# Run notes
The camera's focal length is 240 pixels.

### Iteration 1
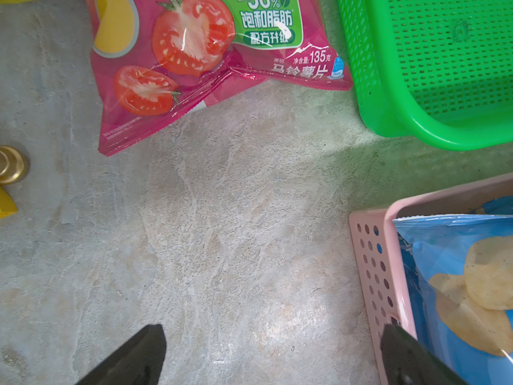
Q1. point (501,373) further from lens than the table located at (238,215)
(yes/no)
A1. no

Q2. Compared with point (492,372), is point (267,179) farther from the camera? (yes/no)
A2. yes


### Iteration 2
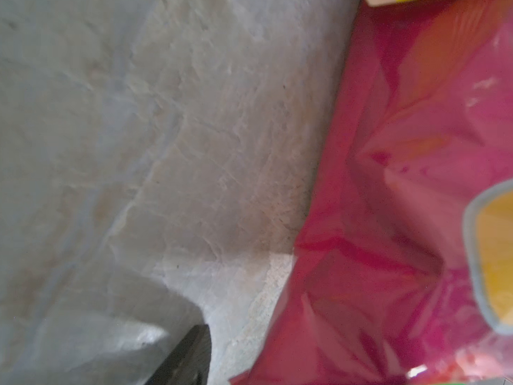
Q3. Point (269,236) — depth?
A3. 0.106m

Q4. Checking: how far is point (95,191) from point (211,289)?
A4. 0.052m

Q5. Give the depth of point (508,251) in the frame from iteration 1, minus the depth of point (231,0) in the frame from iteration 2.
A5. 0.053m

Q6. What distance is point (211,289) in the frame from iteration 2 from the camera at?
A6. 0.095m

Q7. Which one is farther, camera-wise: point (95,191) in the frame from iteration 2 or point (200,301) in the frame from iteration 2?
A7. point (200,301) in the frame from iteration 2

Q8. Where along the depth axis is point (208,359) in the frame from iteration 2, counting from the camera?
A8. 0.094m

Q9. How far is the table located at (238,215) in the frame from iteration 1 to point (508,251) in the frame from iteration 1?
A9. 0.204m

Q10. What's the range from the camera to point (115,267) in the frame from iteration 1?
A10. 0.225m

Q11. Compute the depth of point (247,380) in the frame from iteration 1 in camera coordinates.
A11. 0.229m

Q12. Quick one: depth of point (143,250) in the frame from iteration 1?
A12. 0.228m

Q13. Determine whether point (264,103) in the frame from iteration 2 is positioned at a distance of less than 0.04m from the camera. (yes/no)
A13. no

